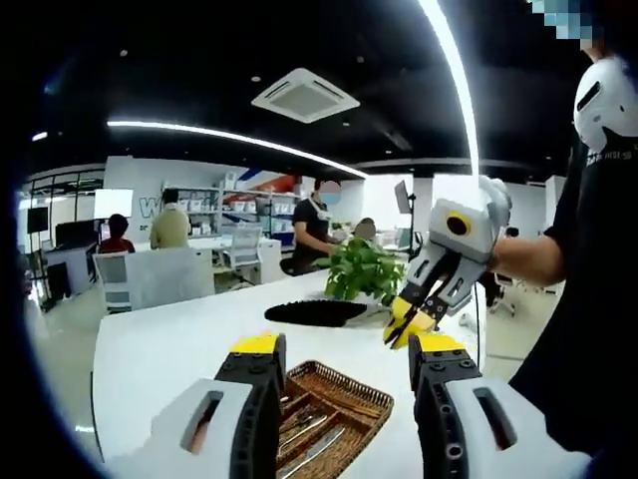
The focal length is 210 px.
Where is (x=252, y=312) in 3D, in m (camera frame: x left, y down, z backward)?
(0.375, 0.293, -0.829)

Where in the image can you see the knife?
(317, 310)

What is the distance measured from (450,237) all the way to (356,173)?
585.9cm

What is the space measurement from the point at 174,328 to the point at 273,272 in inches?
100.87

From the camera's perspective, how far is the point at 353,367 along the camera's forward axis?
534mm

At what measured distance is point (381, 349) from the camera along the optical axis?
2.055ft

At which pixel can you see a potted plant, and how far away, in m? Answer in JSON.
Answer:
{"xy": [364, 269], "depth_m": 0.756}

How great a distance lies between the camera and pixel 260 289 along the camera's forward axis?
112.3 centimetres

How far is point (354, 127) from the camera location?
10.451 feet

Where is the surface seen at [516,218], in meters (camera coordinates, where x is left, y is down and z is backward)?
(-3.936, -0.608, -3.370)

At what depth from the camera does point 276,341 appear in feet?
0.32

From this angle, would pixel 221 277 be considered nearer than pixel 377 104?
No

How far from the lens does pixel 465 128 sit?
8.207ft

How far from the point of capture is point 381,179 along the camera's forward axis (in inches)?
221.75

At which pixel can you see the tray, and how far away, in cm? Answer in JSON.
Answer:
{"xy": [349, 384], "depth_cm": 42.6}

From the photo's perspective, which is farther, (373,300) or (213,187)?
(213,187)

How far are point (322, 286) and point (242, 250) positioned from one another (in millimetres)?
1843

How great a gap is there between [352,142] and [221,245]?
10.312ft

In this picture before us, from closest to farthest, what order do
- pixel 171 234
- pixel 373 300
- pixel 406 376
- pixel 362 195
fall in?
pixel 406 376 < pixel 373 300 < pixel 171 234 < pixel 362 195

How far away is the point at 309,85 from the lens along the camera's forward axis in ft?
5.29
